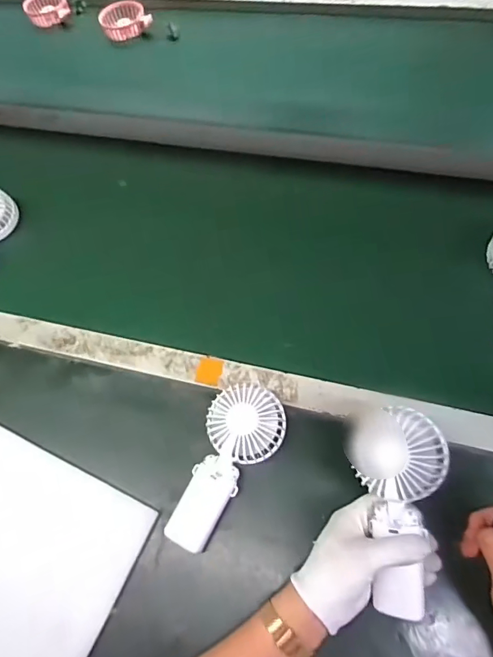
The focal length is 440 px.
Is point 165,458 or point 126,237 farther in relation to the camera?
point 126,237

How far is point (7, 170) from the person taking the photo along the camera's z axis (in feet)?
2.310

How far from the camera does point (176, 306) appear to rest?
32.71 inches

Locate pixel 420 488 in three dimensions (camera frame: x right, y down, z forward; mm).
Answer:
(155, 143, 394)

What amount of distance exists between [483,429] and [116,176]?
656mm

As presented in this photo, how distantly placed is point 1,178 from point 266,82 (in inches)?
17.64

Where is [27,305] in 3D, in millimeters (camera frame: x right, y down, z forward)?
(-352, -37, 709)

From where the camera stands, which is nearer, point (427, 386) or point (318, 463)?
point (318, 463)

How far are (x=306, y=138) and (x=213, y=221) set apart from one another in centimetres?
21.1

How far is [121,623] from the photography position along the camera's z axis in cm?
44.1

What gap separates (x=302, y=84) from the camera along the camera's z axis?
69.4cm

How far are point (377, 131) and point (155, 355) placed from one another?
0.487m

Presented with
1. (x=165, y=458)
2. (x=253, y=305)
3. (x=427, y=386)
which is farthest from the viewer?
(x=253, y=305)

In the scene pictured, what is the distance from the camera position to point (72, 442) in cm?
52.7

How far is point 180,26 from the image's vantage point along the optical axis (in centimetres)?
83.7

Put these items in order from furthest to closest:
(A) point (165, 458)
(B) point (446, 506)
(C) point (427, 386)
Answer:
1. (C) point (427, 386)
2. (A) point (165, 458)
3. (B) point (446, 506)

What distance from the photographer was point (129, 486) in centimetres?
50.1

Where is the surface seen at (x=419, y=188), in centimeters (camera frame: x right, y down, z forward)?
(25.9, -20.9, 66.0)

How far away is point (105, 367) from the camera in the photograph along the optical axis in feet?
1.833

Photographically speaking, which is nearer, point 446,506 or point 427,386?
point 446,506

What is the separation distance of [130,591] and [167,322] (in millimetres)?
472

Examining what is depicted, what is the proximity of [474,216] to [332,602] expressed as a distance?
1.767ft

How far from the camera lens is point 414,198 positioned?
670 millimetres
